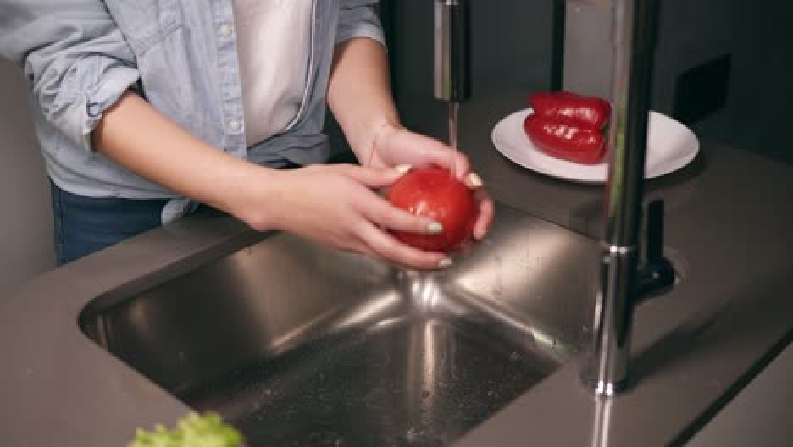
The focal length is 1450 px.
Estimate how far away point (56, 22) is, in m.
1.557
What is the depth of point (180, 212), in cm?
171.0
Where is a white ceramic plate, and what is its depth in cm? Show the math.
Pixel: (658, 156)
Endpoints: (497, 149), (698, 149)
Size in the image = 698 - 497 = 201 px
True size: about 25.5 cm
Depth = focal length * true size / size in the image = 1450 * 25.5 / 201 = 184.0 cm
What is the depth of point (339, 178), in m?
1.451
